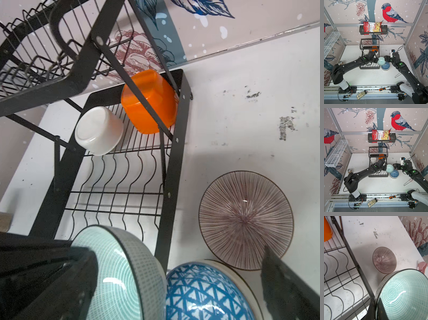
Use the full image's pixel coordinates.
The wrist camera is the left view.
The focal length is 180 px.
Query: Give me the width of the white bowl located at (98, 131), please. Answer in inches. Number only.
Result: 4.4
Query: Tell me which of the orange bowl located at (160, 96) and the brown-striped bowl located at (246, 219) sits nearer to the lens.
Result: brown-striped bowl
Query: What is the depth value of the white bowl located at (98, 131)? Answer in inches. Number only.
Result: 15.5
